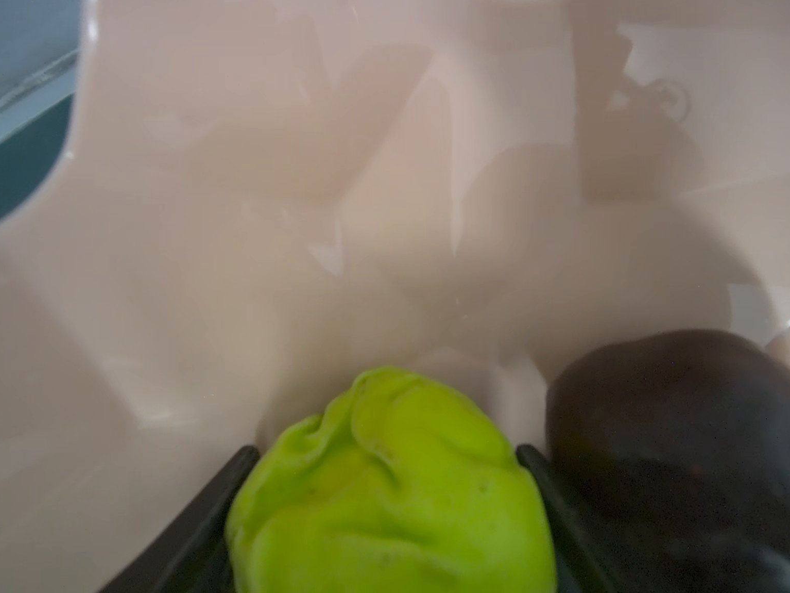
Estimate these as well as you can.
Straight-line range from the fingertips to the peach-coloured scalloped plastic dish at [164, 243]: three inches.
